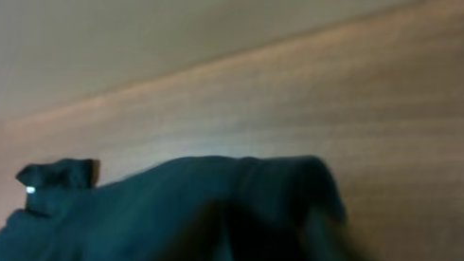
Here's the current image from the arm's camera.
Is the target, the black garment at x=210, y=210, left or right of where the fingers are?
left

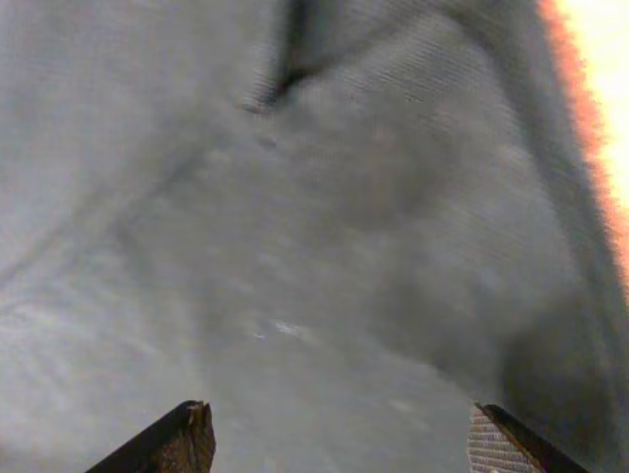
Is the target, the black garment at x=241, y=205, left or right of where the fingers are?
left

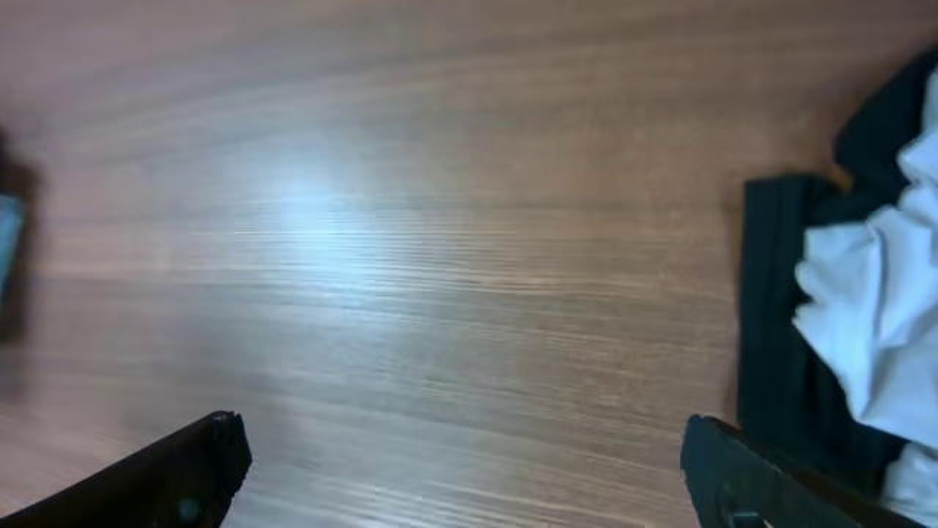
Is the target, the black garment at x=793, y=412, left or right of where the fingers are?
right

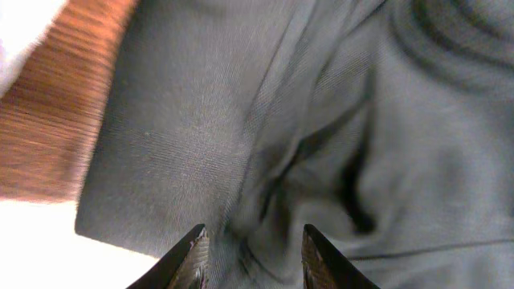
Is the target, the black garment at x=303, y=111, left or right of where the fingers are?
right

